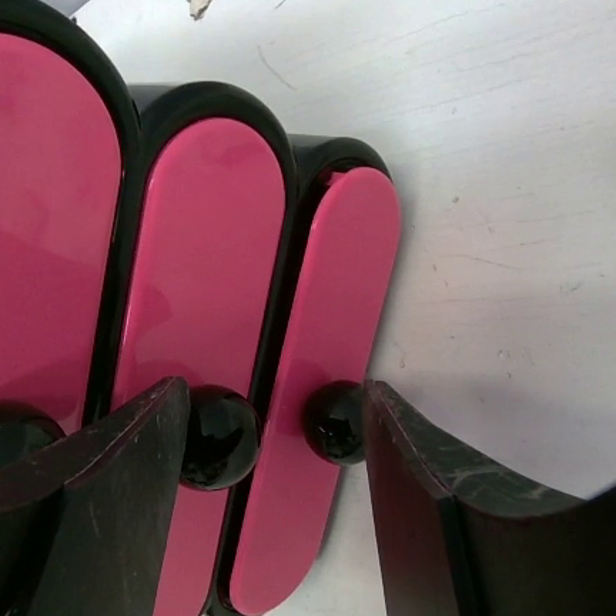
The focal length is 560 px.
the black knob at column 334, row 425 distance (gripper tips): 5.4 cm
